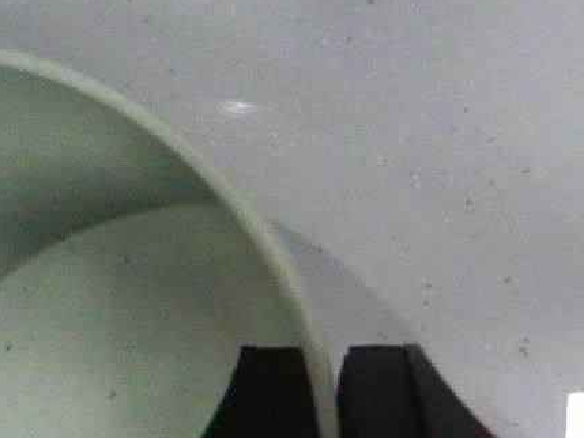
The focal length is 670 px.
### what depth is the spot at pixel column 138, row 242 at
15.8 cm

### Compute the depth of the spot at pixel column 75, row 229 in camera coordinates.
15.8 cm

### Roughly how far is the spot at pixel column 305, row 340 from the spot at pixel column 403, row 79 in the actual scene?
6.4 cm

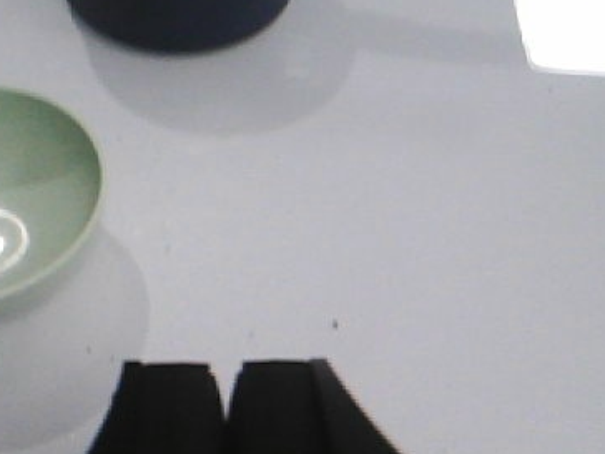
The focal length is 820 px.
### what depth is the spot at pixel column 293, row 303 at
42.3 cm

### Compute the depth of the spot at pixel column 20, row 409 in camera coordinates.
37.4 cm

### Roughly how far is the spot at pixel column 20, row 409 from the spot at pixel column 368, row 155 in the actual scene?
23.8 cm

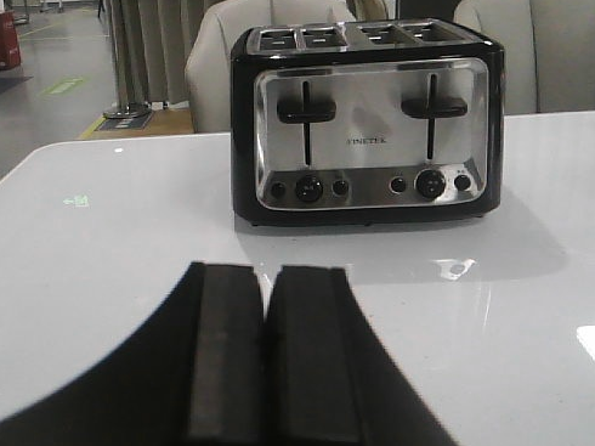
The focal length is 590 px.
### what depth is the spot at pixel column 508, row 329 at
44.2 cm

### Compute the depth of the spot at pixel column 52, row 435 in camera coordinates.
6.5 cm

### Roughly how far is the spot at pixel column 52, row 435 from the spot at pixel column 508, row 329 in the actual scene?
41.9 cm

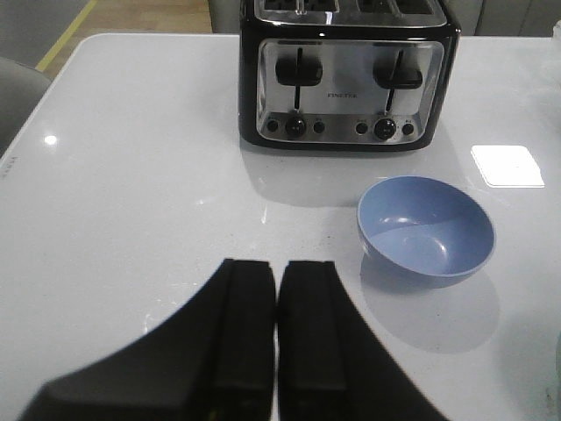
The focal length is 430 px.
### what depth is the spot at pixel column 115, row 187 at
53.8 cm

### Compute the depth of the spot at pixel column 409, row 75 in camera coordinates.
49.9 cm

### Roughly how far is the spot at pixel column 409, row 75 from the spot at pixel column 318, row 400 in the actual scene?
48.2 cm

